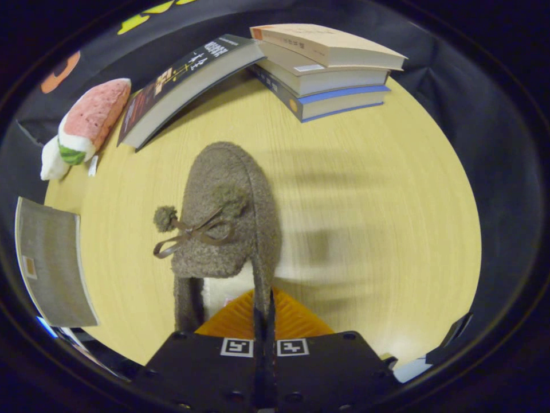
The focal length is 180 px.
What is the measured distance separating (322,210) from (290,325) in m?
0.130

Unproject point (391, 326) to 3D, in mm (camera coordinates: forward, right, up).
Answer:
(136, 139, -159)

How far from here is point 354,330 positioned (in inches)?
5.52

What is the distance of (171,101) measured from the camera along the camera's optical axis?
7.19 inches

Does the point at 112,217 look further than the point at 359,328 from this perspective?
Yes

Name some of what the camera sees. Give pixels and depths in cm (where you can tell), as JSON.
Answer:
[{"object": "watermelon plush toy", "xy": [83, 123]}, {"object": "grey booklet", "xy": [52, 261]}, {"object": "fuzzy brown slipper", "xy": [227, 215]}, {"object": "wooden table", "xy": [368, 190], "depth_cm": 18.6}, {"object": "leaning book", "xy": [184, 86], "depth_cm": 16.7}]

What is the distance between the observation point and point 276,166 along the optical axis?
203mm

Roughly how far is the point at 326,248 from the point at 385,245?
6.7cm

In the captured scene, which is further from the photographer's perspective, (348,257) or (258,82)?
(258,82)

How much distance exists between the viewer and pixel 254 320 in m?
0.091

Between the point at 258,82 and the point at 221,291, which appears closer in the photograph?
the point at 221,291

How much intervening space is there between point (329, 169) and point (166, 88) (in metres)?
0.260

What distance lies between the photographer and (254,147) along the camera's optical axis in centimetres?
21.4

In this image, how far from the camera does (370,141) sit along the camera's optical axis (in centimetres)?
20.2

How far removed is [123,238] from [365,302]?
1.040 ft

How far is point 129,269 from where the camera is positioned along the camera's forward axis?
0.575 feet

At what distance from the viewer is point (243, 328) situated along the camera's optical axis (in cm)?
8.0

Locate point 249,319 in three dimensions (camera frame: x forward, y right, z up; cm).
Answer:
(9.2, -1.5, -7.9)
